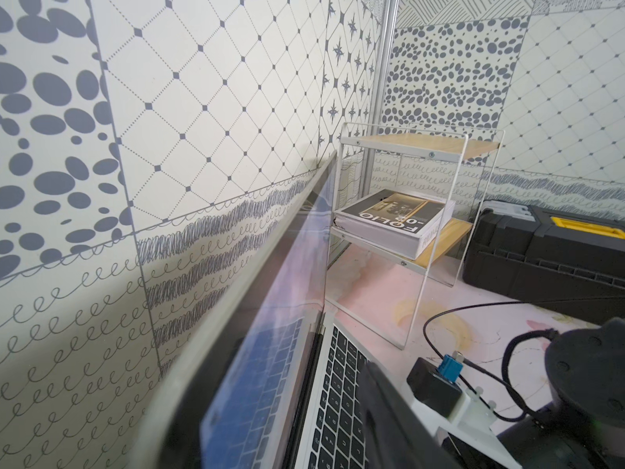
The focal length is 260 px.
Query: Which of the two, pixel (x=74, y=315) or pixel (x=560, y=276), is further from the camera?
Result: Pixel (x=560, y=276)
Query: What's the range from the camera to pixel (x=498, y=65), in m?
Result: 0.713 m
Query: How far is pixel (x=498, y=65) away from pixel (x=568, y=74), in m?
Result: 0.146 m
Query: From the camera's point of view, is pixel (x=556, y=431) or pixel (x=266, y=179) farther away?
Result: Pixel (x=266, y=179)
Query: Could you estimate how far pixel (x=67, y=71) is from the camera, in m?
Result: 0.182 m
Query: does pixel (x=568, y=74) sit further than 1 m away from the lens
(Y/N)
Result: N
